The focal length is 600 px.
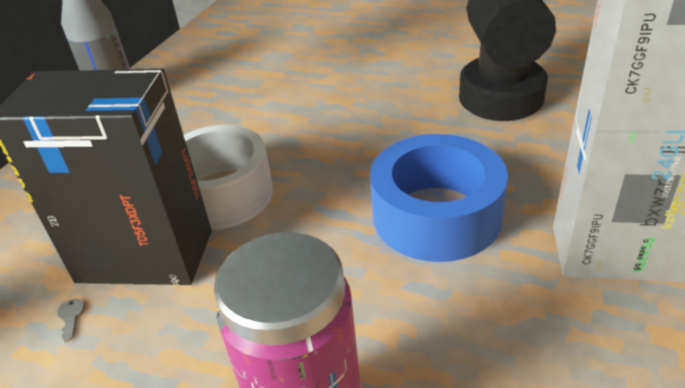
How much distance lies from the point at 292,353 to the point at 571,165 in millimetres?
271

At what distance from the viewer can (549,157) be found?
578 millimetres

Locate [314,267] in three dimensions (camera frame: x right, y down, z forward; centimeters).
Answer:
(-1.3, 3.5, 28.7)

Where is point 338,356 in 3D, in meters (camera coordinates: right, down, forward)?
(-0.002, 0.078, 0.291)

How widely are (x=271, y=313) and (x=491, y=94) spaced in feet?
1.377

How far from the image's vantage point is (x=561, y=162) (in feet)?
1.870

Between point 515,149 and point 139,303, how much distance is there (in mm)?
373

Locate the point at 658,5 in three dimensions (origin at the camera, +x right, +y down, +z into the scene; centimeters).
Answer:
(16.9, -10.1, 32.2)

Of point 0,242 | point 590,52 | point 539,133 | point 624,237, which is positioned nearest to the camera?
point 590,52

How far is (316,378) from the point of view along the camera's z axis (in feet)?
0.944

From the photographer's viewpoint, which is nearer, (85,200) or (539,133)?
(85,200)

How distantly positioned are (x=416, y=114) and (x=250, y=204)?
0.730ft

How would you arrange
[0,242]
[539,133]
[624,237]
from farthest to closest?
[539,133]
[0,242]
[624,237]

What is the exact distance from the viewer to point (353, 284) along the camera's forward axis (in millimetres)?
473

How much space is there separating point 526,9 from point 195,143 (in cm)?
33.3

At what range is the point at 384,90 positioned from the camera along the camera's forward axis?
2.294ft

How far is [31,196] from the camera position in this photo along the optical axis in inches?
17.22

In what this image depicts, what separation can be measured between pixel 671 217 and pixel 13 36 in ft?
2.768

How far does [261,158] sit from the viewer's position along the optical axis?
531mm

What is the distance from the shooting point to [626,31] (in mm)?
334

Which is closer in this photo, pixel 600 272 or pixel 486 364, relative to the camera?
pixel 486 364

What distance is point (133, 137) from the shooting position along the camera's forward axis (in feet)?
1.293

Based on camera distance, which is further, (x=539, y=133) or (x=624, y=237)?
(x=539, y=133)
